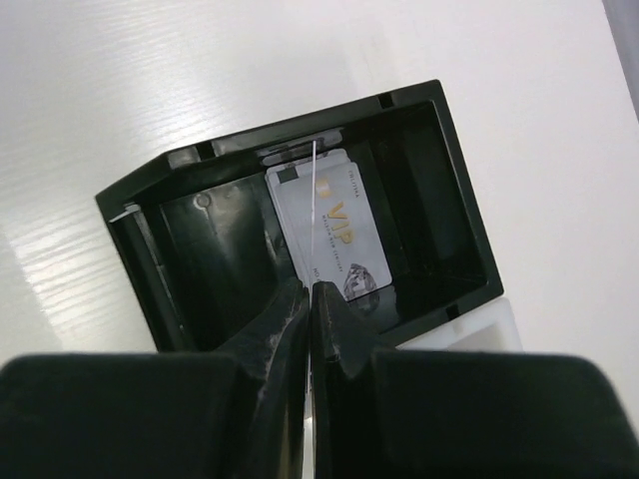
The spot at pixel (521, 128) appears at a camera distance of 12.2 inches.
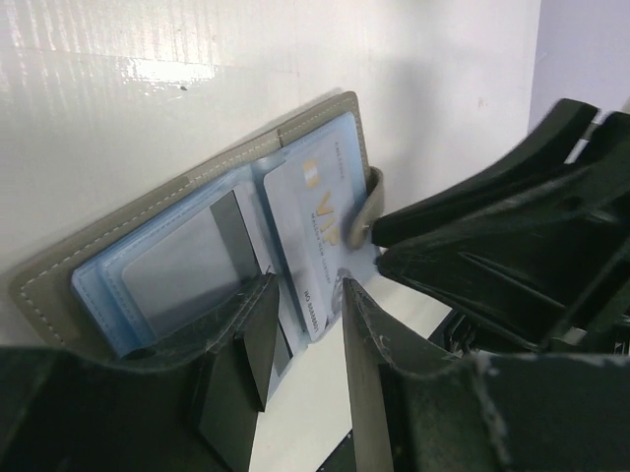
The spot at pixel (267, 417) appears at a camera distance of 7.2 inches.
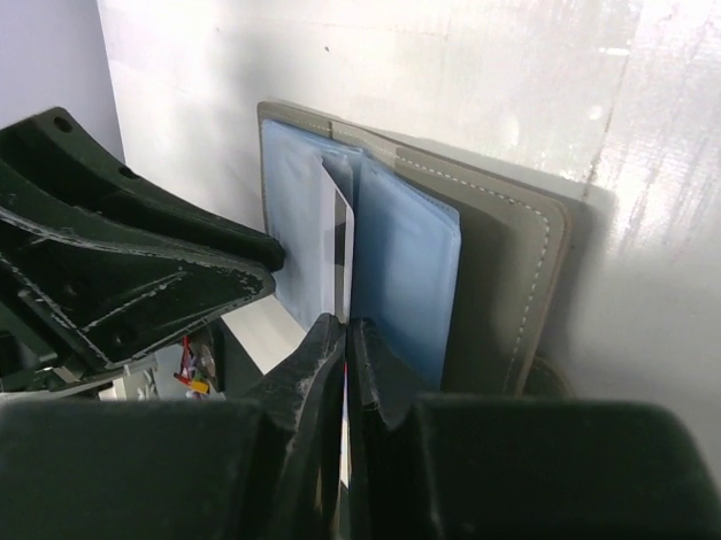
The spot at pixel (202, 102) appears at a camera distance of 11.1 inches.
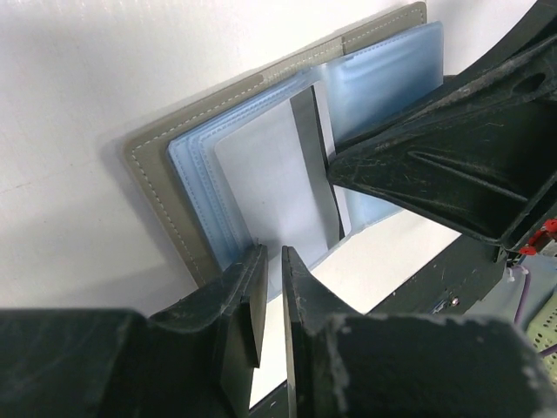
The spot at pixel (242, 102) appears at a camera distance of 5.0 inches.
